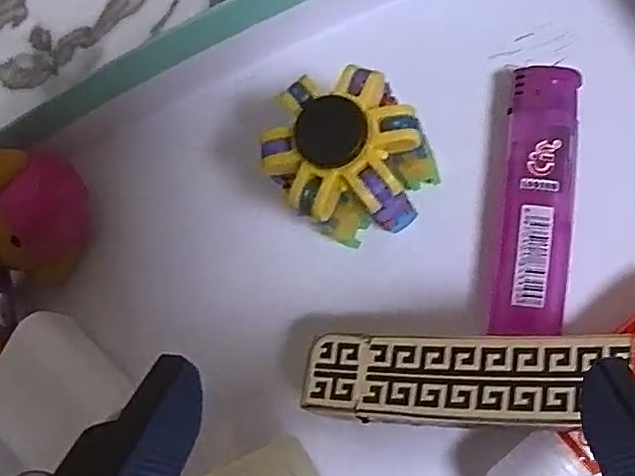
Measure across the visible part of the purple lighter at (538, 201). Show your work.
Actual size: about 1.9 cm
Edge pixels: (504, 198), (573, 205)
Size in the image = sqrt((573 - 504)^2 + (205 - 198)^2) = 69 px
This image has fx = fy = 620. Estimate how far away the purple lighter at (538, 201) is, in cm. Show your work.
Depth = focal length * actual size / size in the image = 620 * 1.9 / 69 = 17.1 cm
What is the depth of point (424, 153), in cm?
14.9
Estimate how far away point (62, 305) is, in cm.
18.2
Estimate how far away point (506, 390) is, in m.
0.13
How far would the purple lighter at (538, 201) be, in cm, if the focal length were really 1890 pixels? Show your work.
Depth = focal length * actual size / size in the image = 1890 * 1.9 / 69 = 52.0 cm
